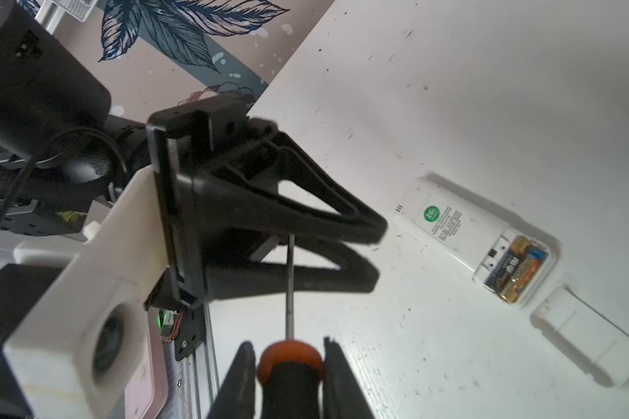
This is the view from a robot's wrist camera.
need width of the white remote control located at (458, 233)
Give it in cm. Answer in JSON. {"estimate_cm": 5.5}
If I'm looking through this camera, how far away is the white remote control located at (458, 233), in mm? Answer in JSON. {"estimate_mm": 283}
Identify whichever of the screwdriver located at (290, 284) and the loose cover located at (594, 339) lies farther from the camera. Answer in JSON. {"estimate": "loose cover"}
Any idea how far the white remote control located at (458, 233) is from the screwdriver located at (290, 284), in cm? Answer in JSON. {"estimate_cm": 20.5}
